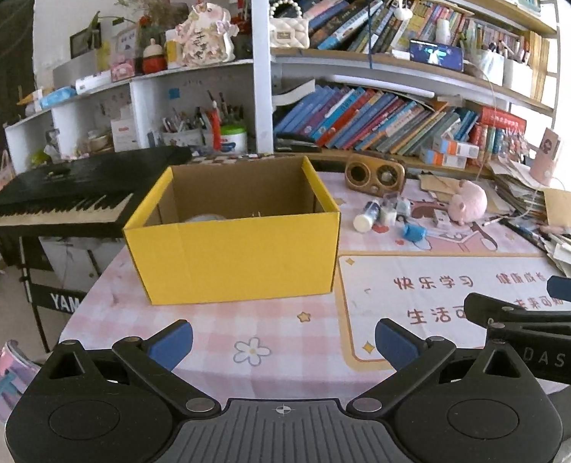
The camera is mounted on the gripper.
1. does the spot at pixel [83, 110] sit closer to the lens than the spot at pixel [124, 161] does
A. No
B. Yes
A. No
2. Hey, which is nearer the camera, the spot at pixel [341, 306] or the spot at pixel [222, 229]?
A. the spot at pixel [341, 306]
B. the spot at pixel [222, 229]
B. the spot at pixel [222, 229]
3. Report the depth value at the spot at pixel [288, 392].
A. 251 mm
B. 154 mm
A. 251 mm
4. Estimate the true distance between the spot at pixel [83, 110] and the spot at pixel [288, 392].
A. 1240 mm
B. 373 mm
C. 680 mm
A. 1240 mm
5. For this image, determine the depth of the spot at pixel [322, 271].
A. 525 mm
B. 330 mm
B. 330 mm
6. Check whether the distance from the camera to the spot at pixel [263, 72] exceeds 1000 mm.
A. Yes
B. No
B. No
